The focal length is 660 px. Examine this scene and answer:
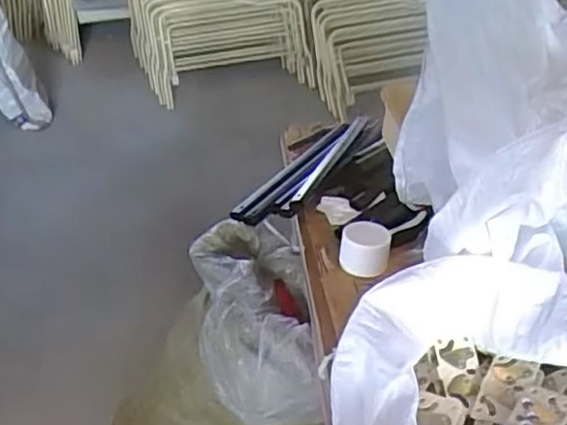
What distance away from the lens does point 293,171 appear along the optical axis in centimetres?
110.1

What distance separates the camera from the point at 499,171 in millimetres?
566

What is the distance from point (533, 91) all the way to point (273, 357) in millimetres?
712

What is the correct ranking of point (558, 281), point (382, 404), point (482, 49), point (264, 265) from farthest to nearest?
point (264, 265), point (482, 49), point (558, 281), point (382, 404)

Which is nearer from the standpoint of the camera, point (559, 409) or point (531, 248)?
point (559, 409)

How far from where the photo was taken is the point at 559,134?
533mm

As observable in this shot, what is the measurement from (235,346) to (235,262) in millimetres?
215

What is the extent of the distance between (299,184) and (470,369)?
1.606ft

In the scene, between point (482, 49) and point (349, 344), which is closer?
point (349, 344)

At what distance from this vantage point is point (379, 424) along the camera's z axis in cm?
53.2

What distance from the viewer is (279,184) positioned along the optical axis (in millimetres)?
1077

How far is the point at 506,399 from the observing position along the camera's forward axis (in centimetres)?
58.6

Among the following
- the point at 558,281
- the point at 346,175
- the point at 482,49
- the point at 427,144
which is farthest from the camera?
the point at 346,175

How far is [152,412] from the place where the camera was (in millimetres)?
1364

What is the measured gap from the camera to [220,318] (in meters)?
1.264

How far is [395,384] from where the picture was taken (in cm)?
53.7

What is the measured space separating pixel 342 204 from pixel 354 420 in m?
0.512

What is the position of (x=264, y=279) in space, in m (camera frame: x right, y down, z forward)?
(-0.041, 0.142, 1.404)

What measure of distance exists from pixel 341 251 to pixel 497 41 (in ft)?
1.125

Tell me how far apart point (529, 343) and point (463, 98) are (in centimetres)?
27.3

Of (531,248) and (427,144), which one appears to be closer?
(531,248)

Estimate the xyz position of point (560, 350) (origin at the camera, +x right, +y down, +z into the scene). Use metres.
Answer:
(0.231, 0.116, 0.558)

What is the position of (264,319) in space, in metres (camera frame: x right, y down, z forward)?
(-0.035, 0.196, 1.204)
